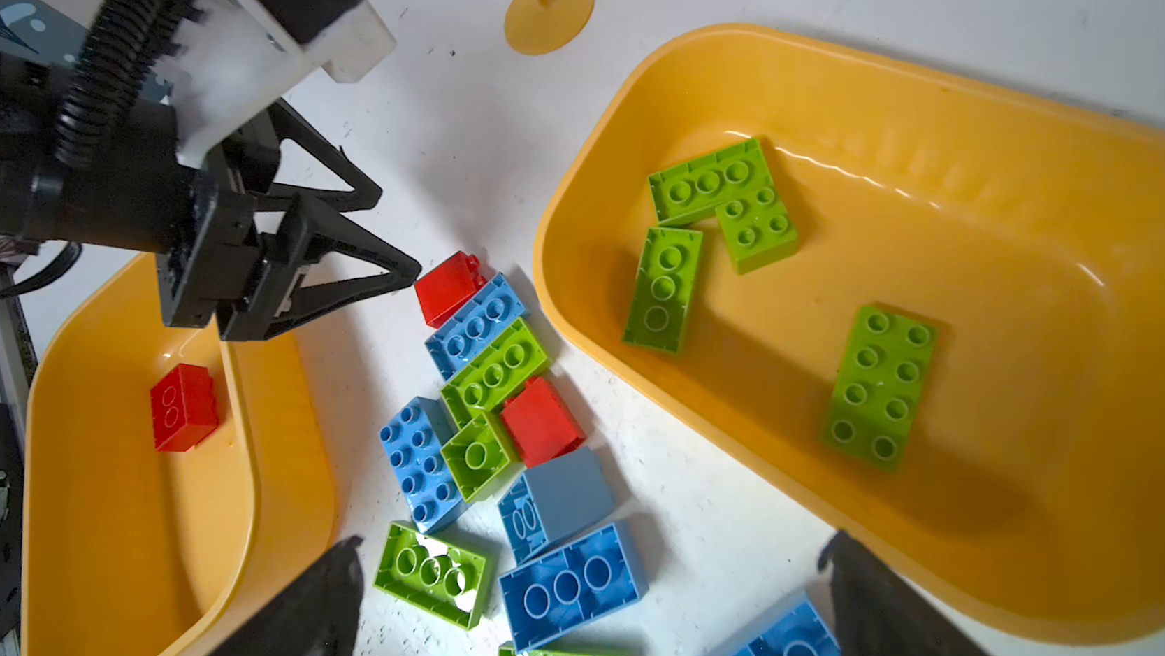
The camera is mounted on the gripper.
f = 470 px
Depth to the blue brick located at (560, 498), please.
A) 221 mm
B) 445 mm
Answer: A
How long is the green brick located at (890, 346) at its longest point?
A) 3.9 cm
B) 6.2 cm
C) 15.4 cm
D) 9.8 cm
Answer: B
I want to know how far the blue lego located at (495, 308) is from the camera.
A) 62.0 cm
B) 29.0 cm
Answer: B
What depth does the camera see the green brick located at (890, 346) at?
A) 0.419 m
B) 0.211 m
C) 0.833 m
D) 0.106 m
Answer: B
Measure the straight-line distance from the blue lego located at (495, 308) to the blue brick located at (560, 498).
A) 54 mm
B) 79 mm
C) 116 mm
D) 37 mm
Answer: C
